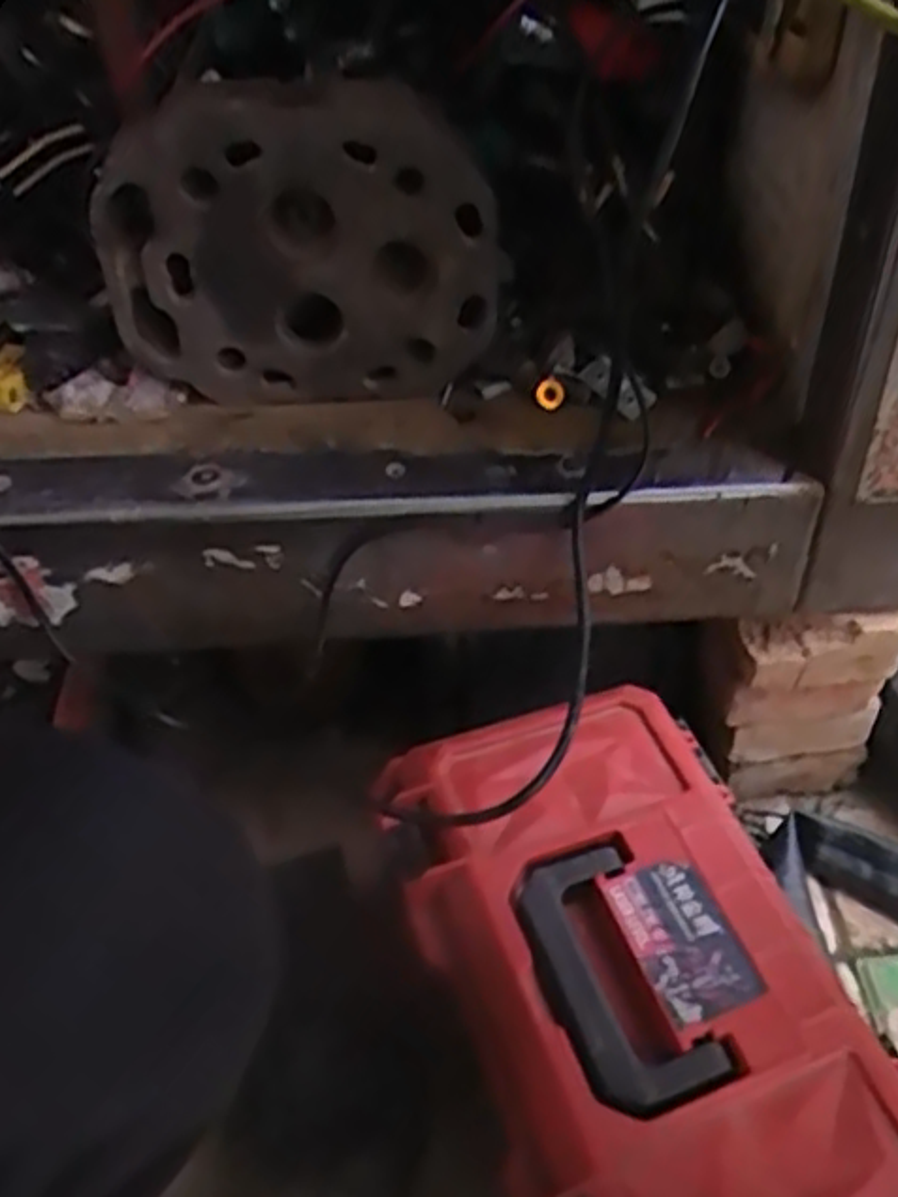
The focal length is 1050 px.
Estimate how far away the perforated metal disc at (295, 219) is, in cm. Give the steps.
Endpoints: (92, 235), (499, 235)
True size: about 22.3 cm
Apparent size = 499 - 92 = 407 px
Depth = focal length * true size / apparent size = 1050 * 22.3 / 407 = 57.5 cm
